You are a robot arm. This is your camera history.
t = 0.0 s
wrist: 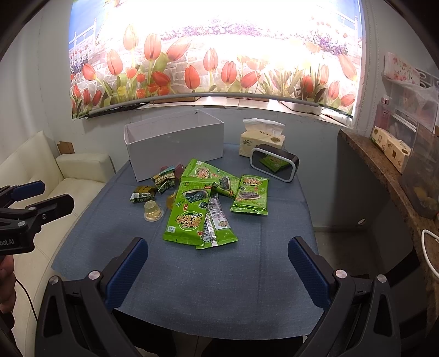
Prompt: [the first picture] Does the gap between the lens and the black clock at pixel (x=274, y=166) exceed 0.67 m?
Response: nope

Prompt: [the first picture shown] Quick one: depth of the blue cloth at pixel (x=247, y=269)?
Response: about 0.264 m

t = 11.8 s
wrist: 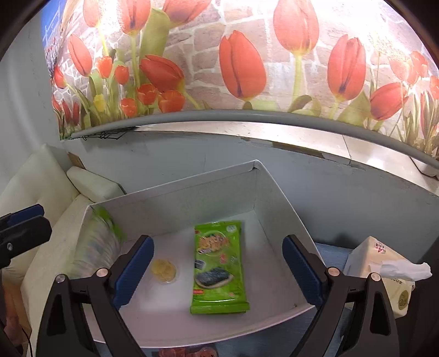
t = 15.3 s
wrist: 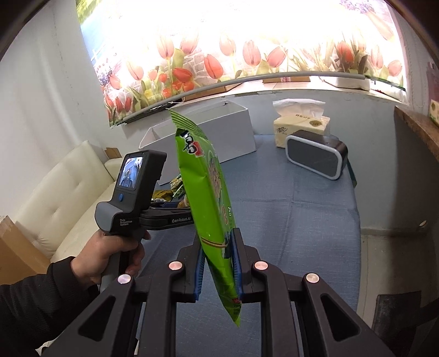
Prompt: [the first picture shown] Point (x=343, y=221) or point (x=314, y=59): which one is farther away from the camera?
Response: point (x=343, y=221)

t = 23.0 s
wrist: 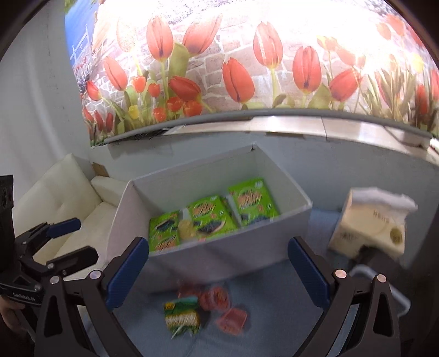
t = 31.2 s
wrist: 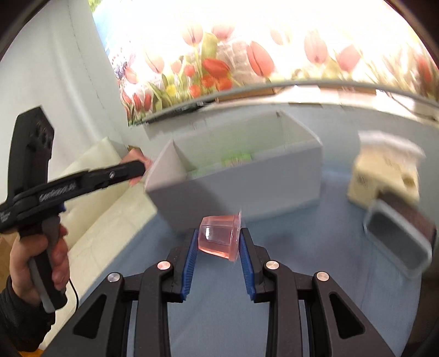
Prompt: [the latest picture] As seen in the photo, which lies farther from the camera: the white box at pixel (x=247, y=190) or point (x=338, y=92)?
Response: point (x=338, y=92)

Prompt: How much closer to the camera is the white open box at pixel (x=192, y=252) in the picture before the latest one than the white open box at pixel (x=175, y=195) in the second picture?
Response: 0.060 m

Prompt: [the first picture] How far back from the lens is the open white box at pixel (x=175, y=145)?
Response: about 0.442 m

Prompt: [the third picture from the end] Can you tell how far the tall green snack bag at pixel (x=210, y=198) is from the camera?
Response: about 0.085 m

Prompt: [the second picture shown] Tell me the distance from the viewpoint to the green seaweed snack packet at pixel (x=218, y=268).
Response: about 0.222 m

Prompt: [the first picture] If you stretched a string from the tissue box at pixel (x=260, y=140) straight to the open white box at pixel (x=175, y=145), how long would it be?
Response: about 0.251 m

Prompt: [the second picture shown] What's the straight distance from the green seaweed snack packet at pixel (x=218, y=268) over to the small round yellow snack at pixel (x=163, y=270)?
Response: about 0.086 m

